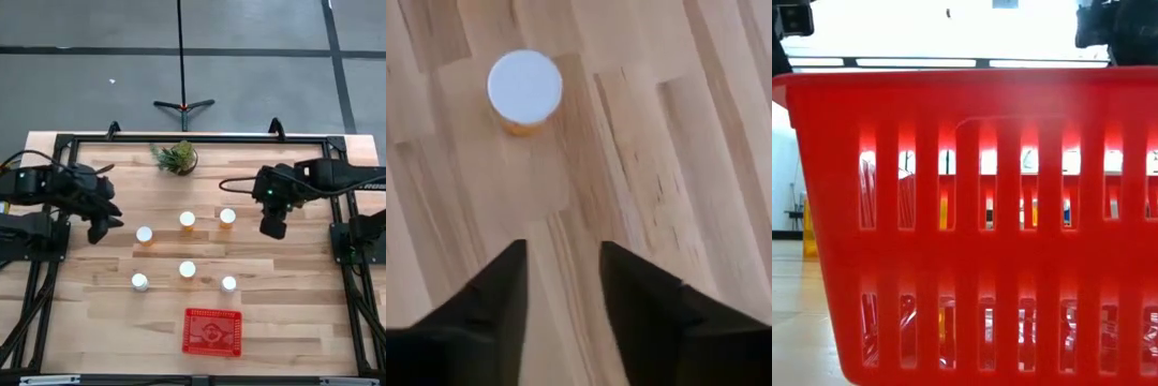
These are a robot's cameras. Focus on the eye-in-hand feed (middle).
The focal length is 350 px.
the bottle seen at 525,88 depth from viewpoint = 21.1 centimetres
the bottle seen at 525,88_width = 4.6 centimetres
